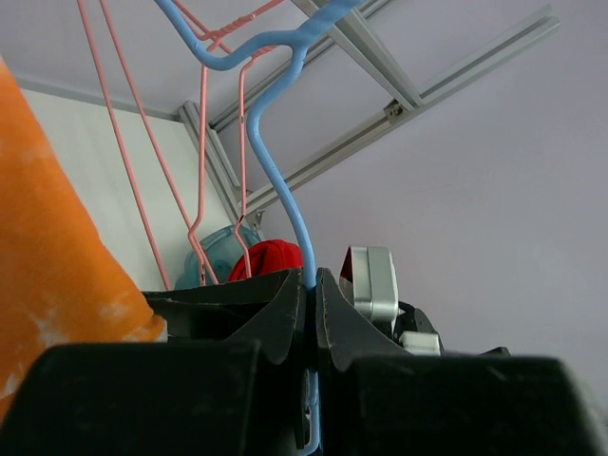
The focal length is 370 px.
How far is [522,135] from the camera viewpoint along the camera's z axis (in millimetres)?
747

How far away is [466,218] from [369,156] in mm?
263

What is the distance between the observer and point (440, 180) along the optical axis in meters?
0.824

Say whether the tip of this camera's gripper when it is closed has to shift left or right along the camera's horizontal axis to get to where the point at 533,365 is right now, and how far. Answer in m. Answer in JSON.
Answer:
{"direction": "right", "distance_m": 0.019}

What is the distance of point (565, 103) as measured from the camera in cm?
70.9

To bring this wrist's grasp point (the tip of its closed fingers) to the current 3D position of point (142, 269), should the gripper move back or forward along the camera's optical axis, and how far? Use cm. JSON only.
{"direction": "forward", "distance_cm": 47.7}

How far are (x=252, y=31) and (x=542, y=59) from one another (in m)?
0.582

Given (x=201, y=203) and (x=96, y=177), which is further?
(x=201, y=203)

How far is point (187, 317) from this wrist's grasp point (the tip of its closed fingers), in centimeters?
10.8

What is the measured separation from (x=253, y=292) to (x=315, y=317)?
138mm

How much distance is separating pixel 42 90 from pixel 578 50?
97.0 cm

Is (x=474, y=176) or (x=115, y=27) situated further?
(x=474, y=176)

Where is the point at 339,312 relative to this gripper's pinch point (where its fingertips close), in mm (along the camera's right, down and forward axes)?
(7, 3, -53)

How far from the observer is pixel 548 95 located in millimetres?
720

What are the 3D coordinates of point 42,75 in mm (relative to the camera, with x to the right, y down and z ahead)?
(-453, -260, 623)

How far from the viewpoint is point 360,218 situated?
91.2 cm

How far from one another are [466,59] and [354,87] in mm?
294

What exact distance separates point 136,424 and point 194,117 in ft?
3.165

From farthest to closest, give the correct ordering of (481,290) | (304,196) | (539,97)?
(304,196) → (481,290) → (539,97)

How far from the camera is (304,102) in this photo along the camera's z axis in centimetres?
93.9

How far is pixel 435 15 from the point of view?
791 mm

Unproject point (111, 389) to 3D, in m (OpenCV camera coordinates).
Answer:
(-0.017, 0.014, 0.032)

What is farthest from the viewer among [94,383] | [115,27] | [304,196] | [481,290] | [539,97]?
[304,196]

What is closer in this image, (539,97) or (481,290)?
(539,97)

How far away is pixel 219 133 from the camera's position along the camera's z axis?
1.059 metres

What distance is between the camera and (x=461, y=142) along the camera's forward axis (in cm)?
79.7

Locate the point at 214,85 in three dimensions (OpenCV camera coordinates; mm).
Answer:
(-228, -346, 891)
